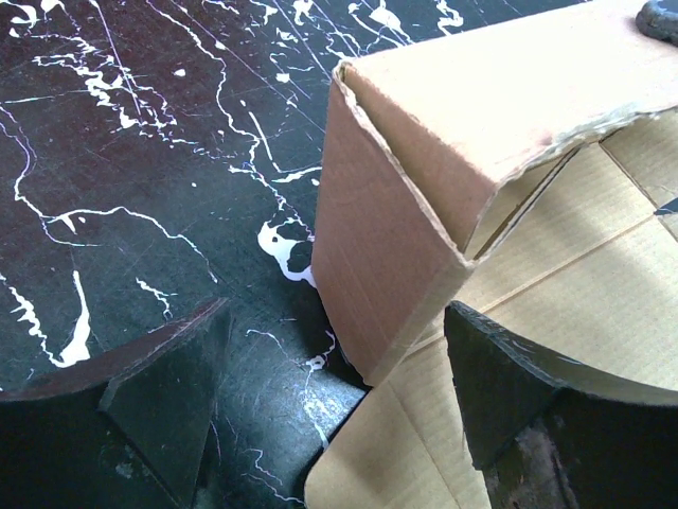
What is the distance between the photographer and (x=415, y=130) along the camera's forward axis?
0.077 meters

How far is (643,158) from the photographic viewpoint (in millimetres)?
220

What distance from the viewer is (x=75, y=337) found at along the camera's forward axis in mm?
141

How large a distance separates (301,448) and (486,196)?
11.1 cm

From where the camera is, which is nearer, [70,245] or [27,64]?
[70,245]

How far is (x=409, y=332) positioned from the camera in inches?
4.13

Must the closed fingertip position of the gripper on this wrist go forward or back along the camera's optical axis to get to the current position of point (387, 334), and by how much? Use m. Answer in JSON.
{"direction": "back", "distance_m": 0.036}

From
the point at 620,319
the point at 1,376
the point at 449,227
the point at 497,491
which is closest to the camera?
the point at 449,227

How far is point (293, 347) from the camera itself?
0.153 metres

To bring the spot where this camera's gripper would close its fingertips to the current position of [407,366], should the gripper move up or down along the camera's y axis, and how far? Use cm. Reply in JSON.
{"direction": "down", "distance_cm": 2.2}

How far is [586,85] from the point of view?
86mm

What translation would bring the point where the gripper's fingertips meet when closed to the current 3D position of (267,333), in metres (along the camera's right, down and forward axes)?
(-0.025, 0.009, 0.004)

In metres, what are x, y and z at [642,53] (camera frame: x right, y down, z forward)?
(0.073, -0.049, 0.098)

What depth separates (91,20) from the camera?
199 millimetres

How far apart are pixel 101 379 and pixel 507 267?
160 millimetres

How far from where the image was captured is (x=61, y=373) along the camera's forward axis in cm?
8.3

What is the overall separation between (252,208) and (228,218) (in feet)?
0.036

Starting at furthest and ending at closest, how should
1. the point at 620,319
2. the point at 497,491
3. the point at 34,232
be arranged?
the point at 620,319
the point at 34,232
the point at 497,491

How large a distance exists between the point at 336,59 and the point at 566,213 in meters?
0.141

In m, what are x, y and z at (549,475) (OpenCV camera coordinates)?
(0.039, 0.040, 0.076)

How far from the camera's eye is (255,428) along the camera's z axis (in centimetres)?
14.0

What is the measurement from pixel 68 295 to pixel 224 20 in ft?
0.518

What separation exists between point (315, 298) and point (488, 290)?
0.075m

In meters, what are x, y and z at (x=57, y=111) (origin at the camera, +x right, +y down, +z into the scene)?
(-0.122, -0.063, 0.176)

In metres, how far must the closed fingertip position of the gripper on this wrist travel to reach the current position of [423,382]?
0.043

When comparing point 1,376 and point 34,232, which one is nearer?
point 1,376
